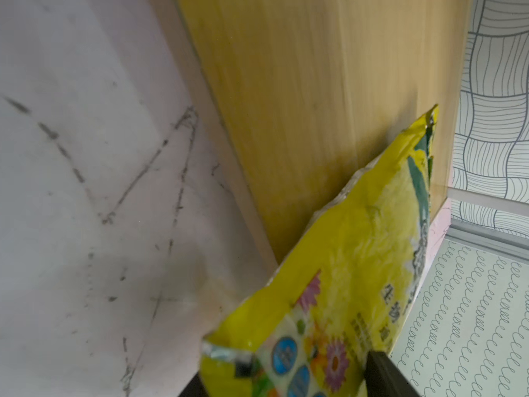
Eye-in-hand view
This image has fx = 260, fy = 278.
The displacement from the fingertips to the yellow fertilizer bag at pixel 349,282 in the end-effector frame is 18 mm to the right, 31 mm up and 7 mm forward.
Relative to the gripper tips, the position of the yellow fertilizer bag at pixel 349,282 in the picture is higher.
